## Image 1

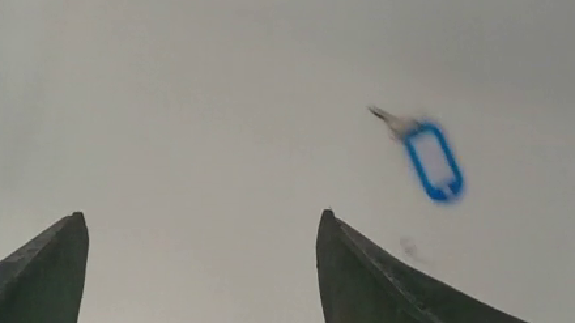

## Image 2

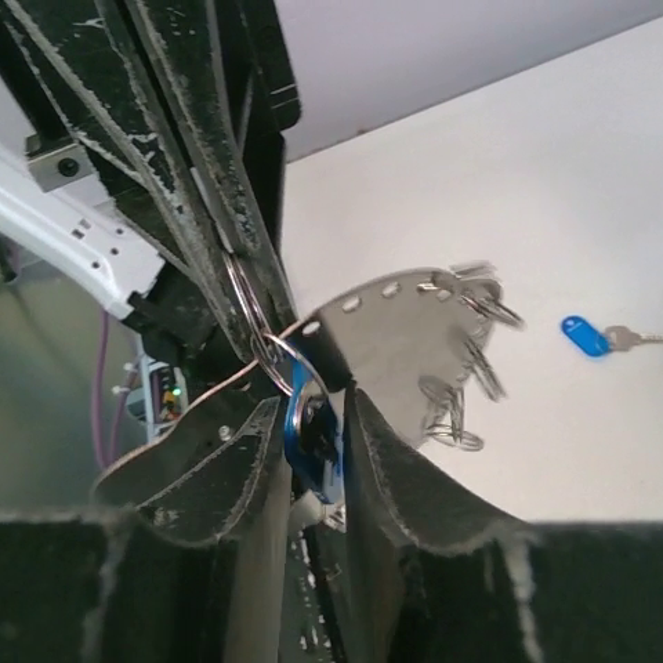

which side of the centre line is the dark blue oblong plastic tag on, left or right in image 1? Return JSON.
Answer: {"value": "right"}
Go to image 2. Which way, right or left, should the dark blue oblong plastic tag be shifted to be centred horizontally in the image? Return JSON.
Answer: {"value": "left"}
